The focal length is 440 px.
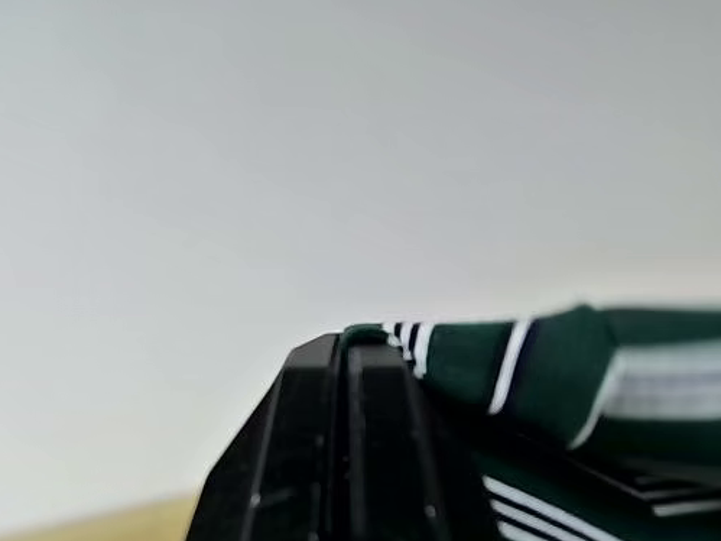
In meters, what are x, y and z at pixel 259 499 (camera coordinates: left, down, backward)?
(0.013, 0.030, -0.054)

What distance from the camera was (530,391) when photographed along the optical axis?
0.091m

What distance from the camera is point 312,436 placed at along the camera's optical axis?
0.200ft

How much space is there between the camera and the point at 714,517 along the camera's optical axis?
0.112 metres

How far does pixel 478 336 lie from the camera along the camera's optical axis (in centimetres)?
9.3

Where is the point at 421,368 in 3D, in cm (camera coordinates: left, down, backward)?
(-1.2, 2.0, -8.8)

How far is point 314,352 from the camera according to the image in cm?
7.7

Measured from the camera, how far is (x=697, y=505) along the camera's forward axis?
11.0cm

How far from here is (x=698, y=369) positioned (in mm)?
109

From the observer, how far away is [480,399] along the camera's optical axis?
0.087 m

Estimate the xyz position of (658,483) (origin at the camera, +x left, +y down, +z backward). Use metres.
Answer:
(-0.071, 0.051, -0.106)

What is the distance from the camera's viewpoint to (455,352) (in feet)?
0.293
